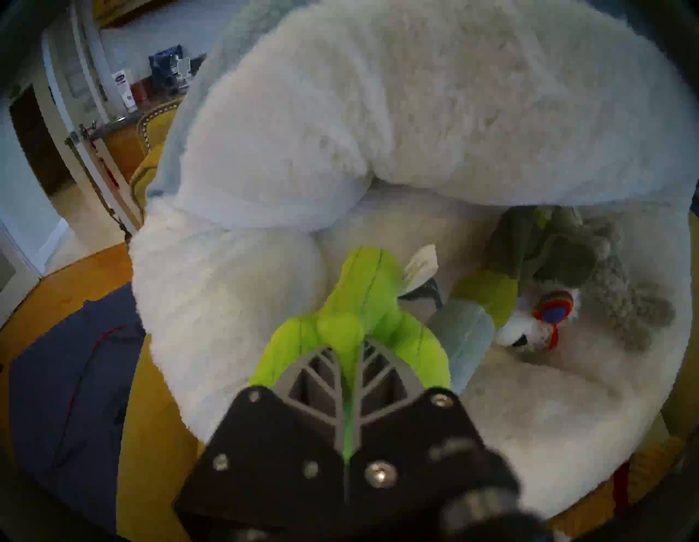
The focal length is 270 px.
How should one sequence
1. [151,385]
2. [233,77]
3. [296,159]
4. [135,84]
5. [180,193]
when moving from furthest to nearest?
[135,84], [151,385], [180,193], [296,159], [233,77]

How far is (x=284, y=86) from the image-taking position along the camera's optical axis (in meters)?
0.077

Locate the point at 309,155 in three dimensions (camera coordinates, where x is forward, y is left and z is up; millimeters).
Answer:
(105, 16, 48)

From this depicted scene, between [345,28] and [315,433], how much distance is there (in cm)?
10.9

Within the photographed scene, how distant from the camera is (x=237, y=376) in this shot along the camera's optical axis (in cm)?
14.6

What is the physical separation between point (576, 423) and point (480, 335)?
0.091 meters

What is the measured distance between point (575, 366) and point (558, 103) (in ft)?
0.662

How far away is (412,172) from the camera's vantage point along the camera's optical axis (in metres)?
0.124

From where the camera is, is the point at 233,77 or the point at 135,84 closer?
the point at 233,77

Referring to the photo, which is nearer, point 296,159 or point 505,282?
point 296,159

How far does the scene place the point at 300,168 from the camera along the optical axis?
11.4 cm

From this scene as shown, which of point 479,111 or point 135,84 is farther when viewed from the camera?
point 135,84

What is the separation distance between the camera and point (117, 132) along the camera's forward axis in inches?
34.96

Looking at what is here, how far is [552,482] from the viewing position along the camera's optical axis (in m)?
0.125

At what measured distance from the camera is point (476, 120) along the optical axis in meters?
0.090

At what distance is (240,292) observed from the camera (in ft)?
0.512

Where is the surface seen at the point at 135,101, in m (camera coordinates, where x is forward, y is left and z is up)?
(1.108, 1.102, 0.884)

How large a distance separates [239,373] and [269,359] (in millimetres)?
53

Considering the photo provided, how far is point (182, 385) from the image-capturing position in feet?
0.458

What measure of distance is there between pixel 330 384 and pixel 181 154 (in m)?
0.120

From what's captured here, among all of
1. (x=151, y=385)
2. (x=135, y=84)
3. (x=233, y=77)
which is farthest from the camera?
(x=135, y=84)

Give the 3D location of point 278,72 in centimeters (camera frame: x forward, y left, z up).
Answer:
(7.4, 2.2, 6.1)

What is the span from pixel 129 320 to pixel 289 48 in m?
1.731
